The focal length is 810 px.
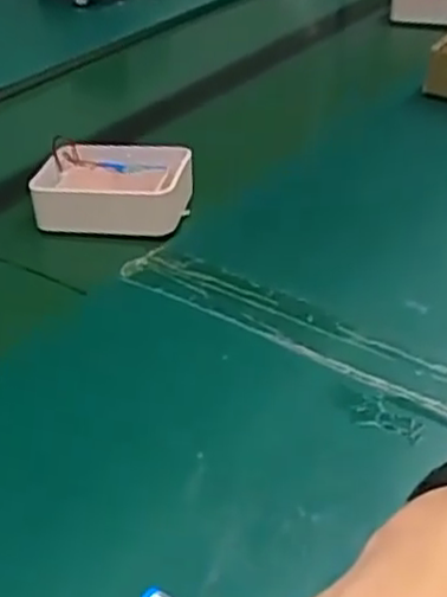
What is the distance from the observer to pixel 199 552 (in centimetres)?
40.2

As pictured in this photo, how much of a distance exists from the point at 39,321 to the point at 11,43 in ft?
2.671

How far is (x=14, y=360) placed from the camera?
532mm

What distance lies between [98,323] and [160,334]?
0.164ft

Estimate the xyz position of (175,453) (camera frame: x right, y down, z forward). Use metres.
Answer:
(-0.028, 0.089, 0.460)

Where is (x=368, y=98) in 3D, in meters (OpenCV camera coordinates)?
(0.161, -0.220, 0.978)

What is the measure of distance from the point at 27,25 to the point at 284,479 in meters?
1.037

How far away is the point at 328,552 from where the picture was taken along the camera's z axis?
410 millimetres

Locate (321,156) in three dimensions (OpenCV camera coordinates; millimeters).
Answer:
(106, -153, 948)

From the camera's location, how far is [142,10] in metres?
1.283

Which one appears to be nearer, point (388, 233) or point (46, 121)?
point (388, 233)

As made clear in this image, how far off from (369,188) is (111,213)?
359 millimetres

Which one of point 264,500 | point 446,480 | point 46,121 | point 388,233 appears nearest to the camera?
point 446,480

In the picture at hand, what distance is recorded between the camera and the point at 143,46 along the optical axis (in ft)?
3.858

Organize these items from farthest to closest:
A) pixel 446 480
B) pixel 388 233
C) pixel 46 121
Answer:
pixel 46 121 → pixel 388 233 → pixel 446 480

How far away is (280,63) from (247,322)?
586 millimetres

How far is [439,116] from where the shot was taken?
0.910 metres

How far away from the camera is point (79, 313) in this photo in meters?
0.595

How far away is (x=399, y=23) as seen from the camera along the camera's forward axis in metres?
1.170

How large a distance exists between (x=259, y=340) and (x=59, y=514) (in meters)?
0.202

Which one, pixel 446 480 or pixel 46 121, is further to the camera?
pixel 46 121

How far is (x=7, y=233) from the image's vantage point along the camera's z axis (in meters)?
0.704

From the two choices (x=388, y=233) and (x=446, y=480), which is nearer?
(x=446, y=480)
